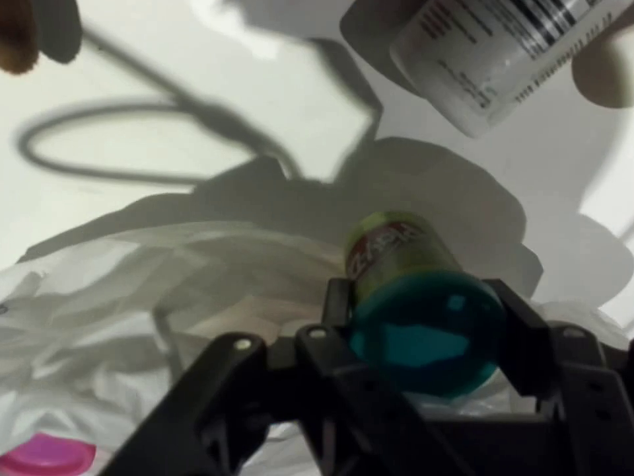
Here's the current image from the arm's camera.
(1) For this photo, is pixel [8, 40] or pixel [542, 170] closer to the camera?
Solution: pixel [8, 40]
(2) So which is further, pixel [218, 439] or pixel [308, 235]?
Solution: pixel [308, 235]
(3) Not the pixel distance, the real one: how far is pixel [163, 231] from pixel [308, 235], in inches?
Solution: around 2.7 in
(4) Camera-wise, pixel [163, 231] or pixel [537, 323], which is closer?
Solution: pixel [537, 323]
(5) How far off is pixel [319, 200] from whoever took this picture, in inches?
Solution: around 9.0 in
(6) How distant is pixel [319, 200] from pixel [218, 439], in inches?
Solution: around 5.8 in
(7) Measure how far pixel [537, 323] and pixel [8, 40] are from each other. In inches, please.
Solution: around 6.7 in
